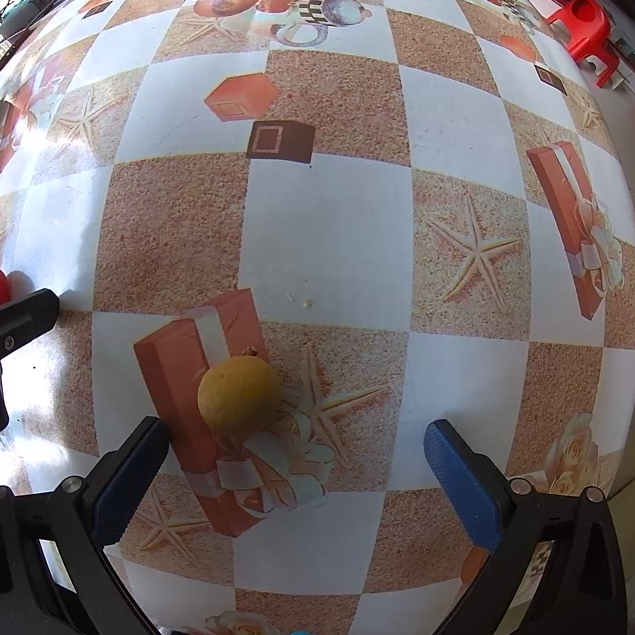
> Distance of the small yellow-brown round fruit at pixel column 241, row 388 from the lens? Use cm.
approximately 10.2 cm
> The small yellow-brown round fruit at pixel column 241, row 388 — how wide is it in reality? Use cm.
approximately 3.2 cm
